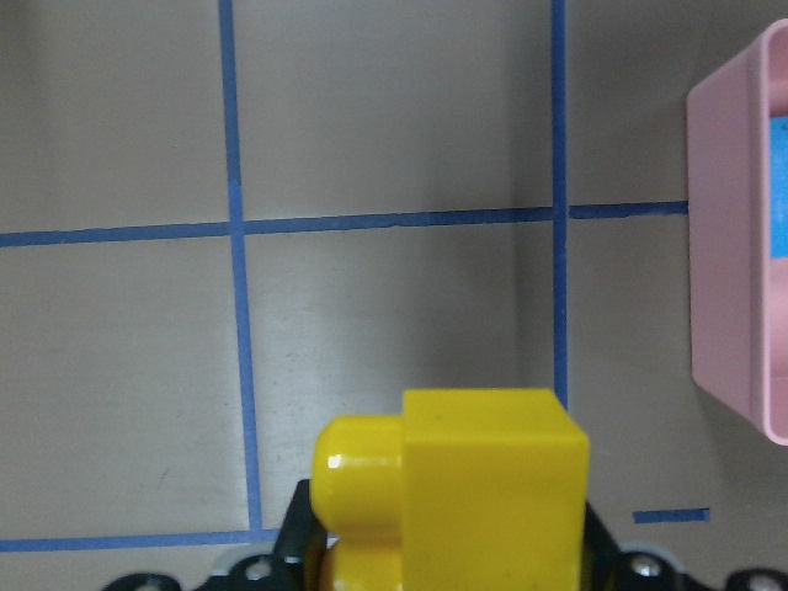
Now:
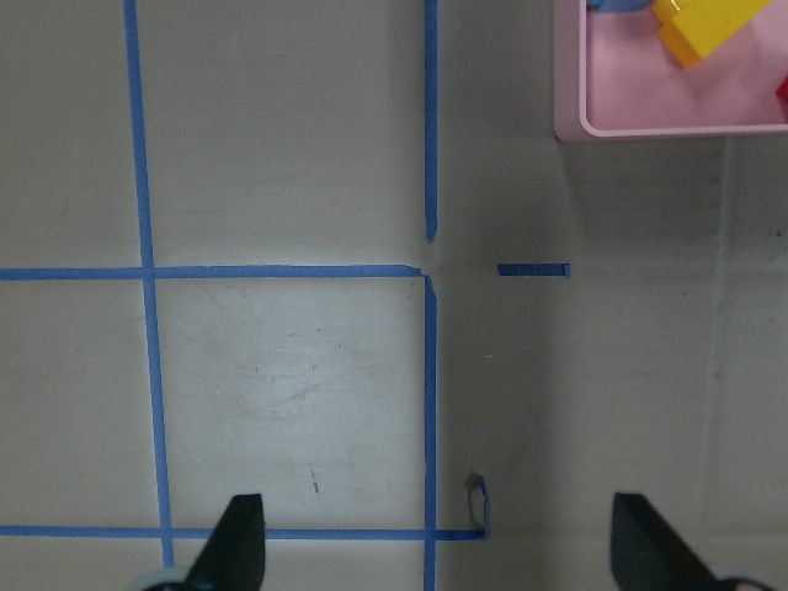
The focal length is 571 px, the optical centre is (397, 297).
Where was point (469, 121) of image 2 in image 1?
[602, 368]
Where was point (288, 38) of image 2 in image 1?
[410, 289]
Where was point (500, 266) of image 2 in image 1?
[636, 513]
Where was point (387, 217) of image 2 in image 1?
hidden
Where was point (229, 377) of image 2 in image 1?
out of view
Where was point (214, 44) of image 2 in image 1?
[331, 297]
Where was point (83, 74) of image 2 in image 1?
[188, 329]
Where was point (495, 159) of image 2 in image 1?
[629, 405]
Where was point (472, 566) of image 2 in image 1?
out of view
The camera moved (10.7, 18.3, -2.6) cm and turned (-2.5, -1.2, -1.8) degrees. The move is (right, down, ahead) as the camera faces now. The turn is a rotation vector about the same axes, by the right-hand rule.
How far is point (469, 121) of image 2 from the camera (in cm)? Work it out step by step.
In image 1: (602, 368)
Lens distortion: small
With the camera's turn undone = (602, 368) rotated by (2.5, 1.2, 1.8) degrees = (613, 350)
Disparity in y = 350 - 121 = 229 px
Pixels from centre = 350 - 297 = 53 px
Depth = (focal length * move down - pixels from centre * move ahead) / disparity = (571 * 18.3 - 53 * (-2.6)) / 229 = (10449.3 - (-137.8)) / 229 = 10587.1 / 229 = 46.2 cm
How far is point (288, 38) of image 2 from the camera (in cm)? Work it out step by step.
In image 1: (410, 289)
Lens distortion: small
With the camera's turn undone = (410, 289) rotated by (2.5, 1.2, 1.8) degrees = (423, 265)
Disparity in y = 265 - 38 = 227 px
Pixels from centre = 265 - 297 = -32 px
Depth = (focal length * move down - pixels from centre * move ahead) / disparity = (571 * 18.3 - (-32) * (-2.6)) / 227 = (10449.3 - 83.2) / 227 = 10366.1 / 227 = 45.7 cm
